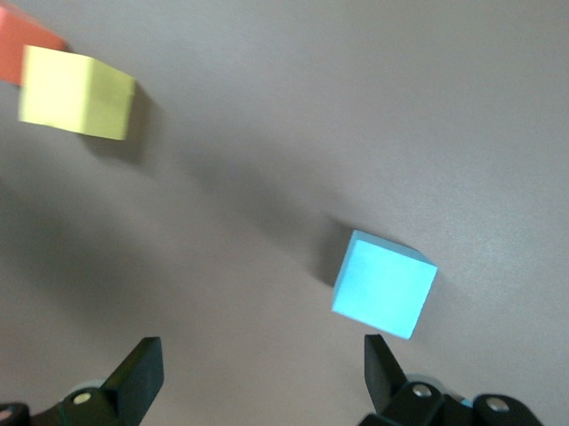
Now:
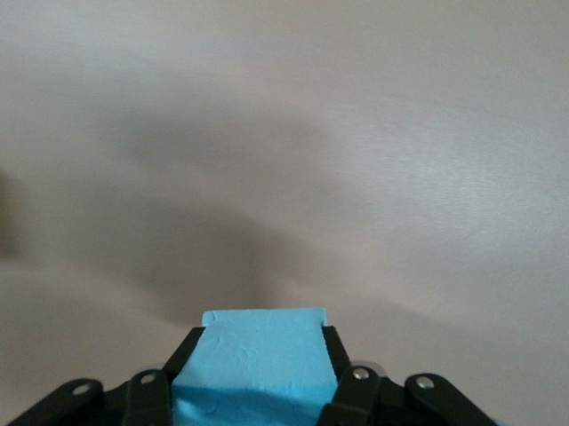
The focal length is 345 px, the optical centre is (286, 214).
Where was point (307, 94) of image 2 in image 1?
[392, 104]
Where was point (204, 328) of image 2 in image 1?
on the gripper
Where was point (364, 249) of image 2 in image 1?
[400, 229]
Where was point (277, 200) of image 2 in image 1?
[347, 174]
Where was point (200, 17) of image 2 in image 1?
[333, 32]
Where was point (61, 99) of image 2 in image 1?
[217, 62]
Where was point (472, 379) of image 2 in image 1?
[456, 357]
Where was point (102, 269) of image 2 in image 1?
[201, 190]
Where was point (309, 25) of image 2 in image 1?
[408, 57]
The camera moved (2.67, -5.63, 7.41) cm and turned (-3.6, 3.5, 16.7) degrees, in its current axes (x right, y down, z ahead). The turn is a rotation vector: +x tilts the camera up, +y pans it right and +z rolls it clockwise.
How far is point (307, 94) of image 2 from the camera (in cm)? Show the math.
Same point in image 1: (392, 104)
Lens distortion: small
Without the rotation = (392, 104) rotated by (3.6, -3.5, -16.7) degrees = (333, 58)
Parallax in y = 58 − 94 = -36 px
Pixels from centre = 58 − 214 = -156 px
Depth = (focal length × move down − pixels from centre × move ahead) ÷ parallax = (345 × (-5.63) − (-156) × 7.41) ÷ (-36) = (-1942.35 − (-1155.96)) ÷ (-36) = -786.39 ÷ (-36) = 21.8 cm
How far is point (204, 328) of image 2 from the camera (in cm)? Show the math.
Same point in image 1: it moves with the camera, so can't triangulate
Depth ≈ 15.0 cm
